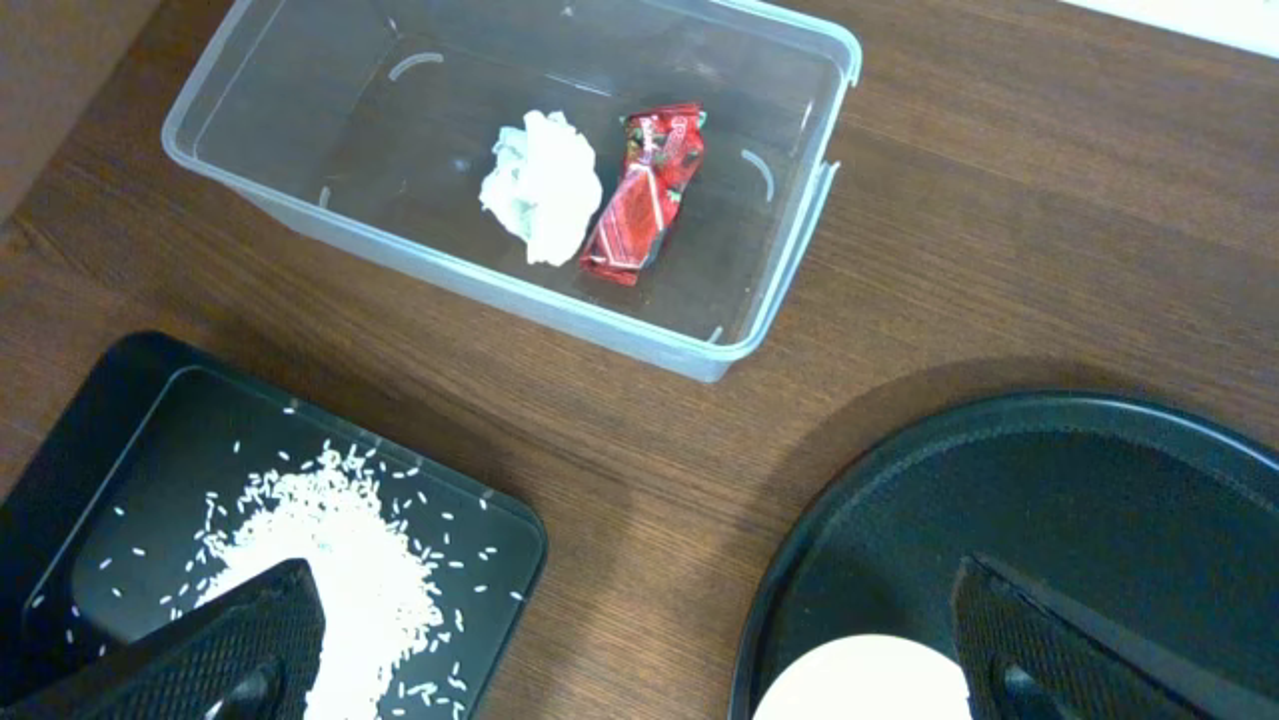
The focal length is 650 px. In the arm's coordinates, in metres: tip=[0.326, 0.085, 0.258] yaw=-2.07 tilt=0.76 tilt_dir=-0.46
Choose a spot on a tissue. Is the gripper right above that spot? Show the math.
Tissue: pixel (540, 191)
Going straight down, the gripper lands at: (656, 570)
Offset right in the picture ≈ -0.066 m
Offset up in the picture ≈ 0.208 m
Picture right, in the arm's axes = (cos(yaw), sin(yaw)) = (cos(-2.07), sin(-2.07)) = (-0.479, -0.878)
Picture up, in the arm's axes = (-sin(yaw), cos(yaw)) = (0.878, -0.479)
Move = offset right × picture right + offset up × picture up = -0.066 × (-0.479, -0.878) + 0.208 × (0.878, -0.479) = (0.214, -0.042) m
Target = tip + move = (0.326, 0.085) + (0.214, -0.042) = (0.540, 0.043) m
Length of the move = √(0.214² + (-0.042)²) = 0.218 m
Lined up (within 0.02 m)? 0.218 ≥ 0.02, so no
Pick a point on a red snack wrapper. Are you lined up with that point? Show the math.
Red snack wrapper: pixel (664, 131)
Going straight down, the gripper lands at: (656, 570)
Offset right in the picture ≈ 0.005 m
Offset up in the picture ≈ 0.254 m
Picture right, in the arm's axes = (cos(yaw), sin(yaw)) = (cos(-2.07), sin(-2.07)) = (-0.479, -0.878)
Picture up, in the arm's axes = (-sin(yaw), cos(yaw)) = (0.878, -0.479)
Move = offset right × picture right + offset up × picture up = 0.005 × (-0.479, -0.878) + 0.254 × (0.878, -0.479) = (0.221, -0.126) m
Target = tip + move = (0.326, 0.085) + (0.221, -0.126) = (0.547, -0.041) m
Length of the move = √(0.221² + (-0.126)²) = 0.254 m
Lined up (within 0.02 m)? 0.254 ≥ 0.02, so no
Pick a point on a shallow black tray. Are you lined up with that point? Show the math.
Shallow black tray: pixel (1100, 489)
Going straight down, the gripper lands at: (656, 570)
Offset right in the picture ≈ 0.242 m
Offset up in the picture ≈ 0.043 m
Picture right, in the arm's axes = (cos(yaw), sin(yaw)) = (cos(-2.07), sin(-2.07)) = (-0.479, -0.878)
Picture up, in the arm's axes = (-sin(yaw), cos(yaw)) = (0.878, -0.479)
Move = offset right × picture right + offset up × picture up = 0.242 × (-0.479, -0.878) + 0.043 × (0.878, -0.479) = (-0.078, -0.233) m
Target = tip + move = (0.326, 0.085) + (-0.078, -0.233) = (0.248, -0.148) m
Length of the move = √((-0.078)² + (-0.233)²) = 0.246 m
Lined up (within 0.02 m)? 0.246 ≥ 0.02, so no
